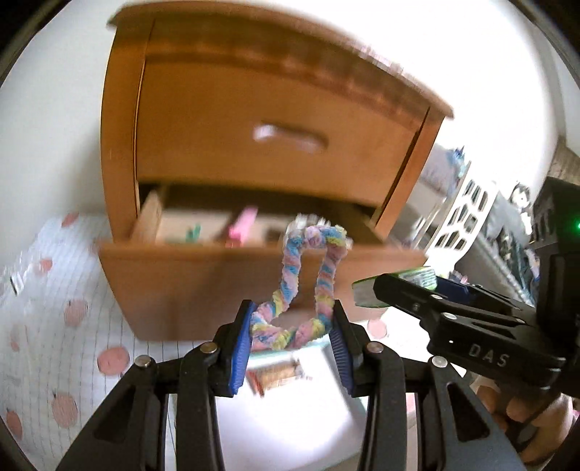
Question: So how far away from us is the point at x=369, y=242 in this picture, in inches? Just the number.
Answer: 14.4

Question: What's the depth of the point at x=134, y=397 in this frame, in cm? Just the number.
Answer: 4.6

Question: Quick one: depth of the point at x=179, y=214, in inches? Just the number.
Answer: 13.4

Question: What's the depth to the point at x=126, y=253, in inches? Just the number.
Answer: 5.4

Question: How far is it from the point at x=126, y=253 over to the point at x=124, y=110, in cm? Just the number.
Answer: 15.2

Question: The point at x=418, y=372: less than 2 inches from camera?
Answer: No.

